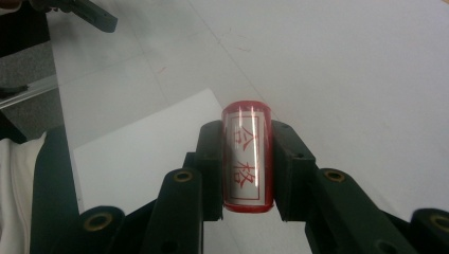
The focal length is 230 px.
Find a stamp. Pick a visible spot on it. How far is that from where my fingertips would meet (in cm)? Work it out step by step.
Where the fingertips would meet: pixel (242, 140), depth ≈ 11.2 cm
Stamp: pixel (247, 156), depth ≈ 8.7 cm
Forward = object depth - fingertip depth = 8.7 - 11.2 = -2.5 cm
Right of the fingertips ≈ 0.0 cm
Down from the fingertips ≈ 0.5 cm
Distance = sqrt(forward^2 + right^2 + down^2) = sqrt((-2.5)^2 + 0.0^2 + 0.5^2) = 2.5 cm
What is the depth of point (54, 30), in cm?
32.0
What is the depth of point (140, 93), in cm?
25.8
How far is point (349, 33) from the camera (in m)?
0.291
